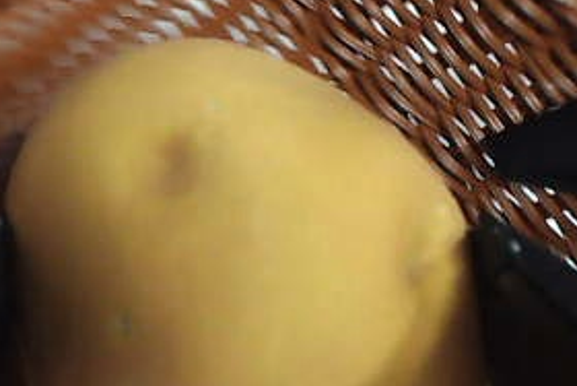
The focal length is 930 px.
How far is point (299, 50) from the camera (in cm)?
29.1
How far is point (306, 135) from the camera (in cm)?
12.2
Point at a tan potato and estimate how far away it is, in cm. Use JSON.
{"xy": [242, 287], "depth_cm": 10.8}
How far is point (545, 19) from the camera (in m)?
0.242
